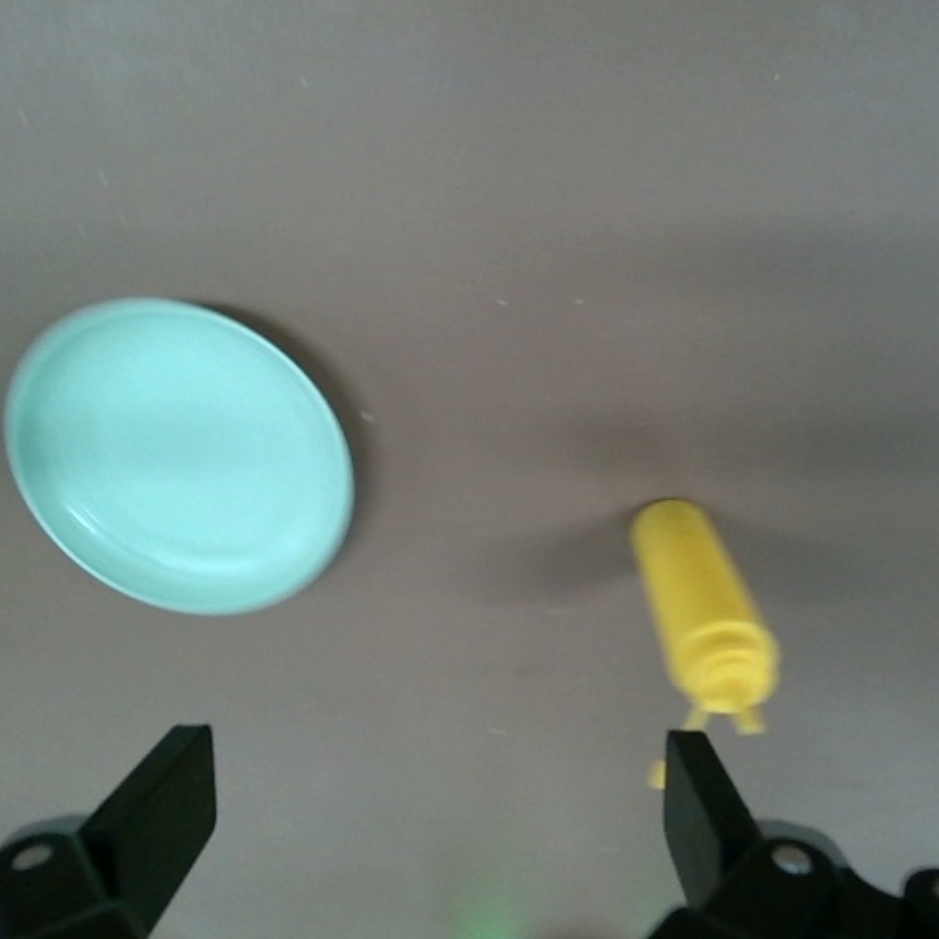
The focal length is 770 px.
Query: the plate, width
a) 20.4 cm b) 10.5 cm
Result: a
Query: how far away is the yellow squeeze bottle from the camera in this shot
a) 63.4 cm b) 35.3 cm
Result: b
